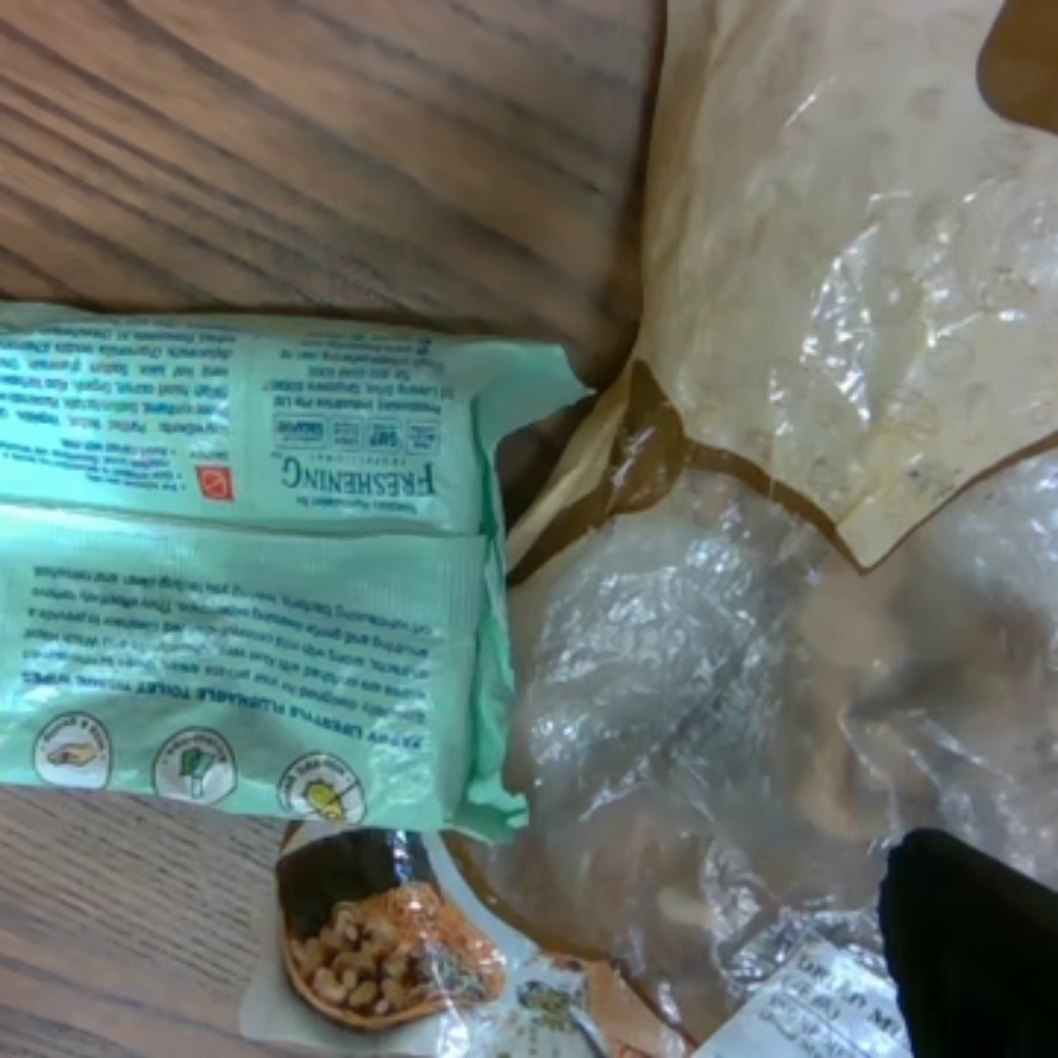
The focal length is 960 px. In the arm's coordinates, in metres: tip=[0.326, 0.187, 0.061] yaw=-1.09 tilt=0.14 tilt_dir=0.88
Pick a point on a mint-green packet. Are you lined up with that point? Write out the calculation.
Mint-green packet: pixel (145, 527)
Going straight down, the gripper lands at: (442, 706)
Gap right in the image ≈ -0.042 m
Gap up in the image ≈ 0.022 m
Image right, in the arm's axes = (cos(yaw), sin(yaw)) = (cos(-1.09), sin(-1.09)) = (0.462, -0.887)
Image up, in the arm's axes = (-sin(yaw), cos(yaw)) = (0.887, 0.462)
Move = gap right × image right + gap up × image up = -0.042 × (0.462, -0.887) + 0.022 × (0.887, 0.462) = (0.000, 0.047) m
New position = tip + move = (0.326, 0.187) + (0.000, 0.047) = (0.326, 0.234) m
Distance to move = √(0.000² + 0.047²) = 0.047 m
Lined up (within 0.02 m)? 0.047 ≥ 0.02, so no
